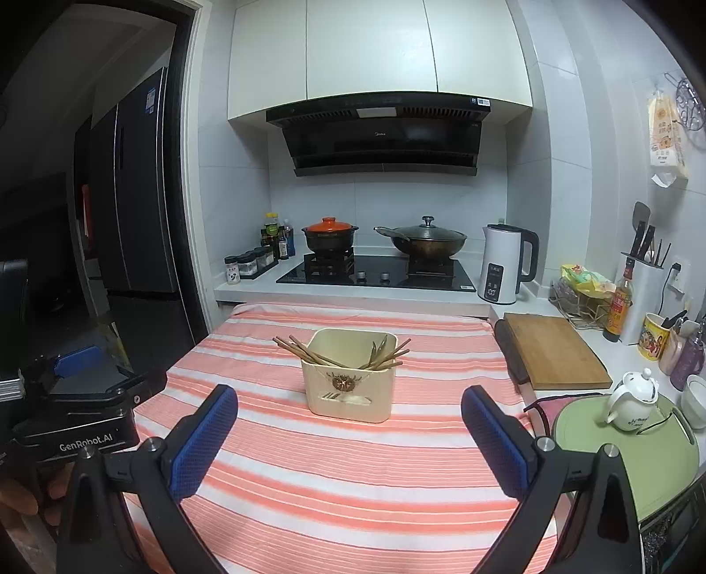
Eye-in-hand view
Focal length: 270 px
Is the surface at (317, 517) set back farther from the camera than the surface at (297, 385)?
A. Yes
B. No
B.

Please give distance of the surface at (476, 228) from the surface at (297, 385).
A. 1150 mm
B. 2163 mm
A.

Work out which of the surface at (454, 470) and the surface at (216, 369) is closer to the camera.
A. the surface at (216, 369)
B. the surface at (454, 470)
B.

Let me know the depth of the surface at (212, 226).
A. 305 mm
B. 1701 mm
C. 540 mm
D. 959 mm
D.

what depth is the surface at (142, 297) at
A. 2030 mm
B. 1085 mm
B.

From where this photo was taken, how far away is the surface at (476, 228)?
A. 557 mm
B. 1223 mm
B.

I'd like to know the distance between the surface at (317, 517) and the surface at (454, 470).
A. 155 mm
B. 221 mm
B.

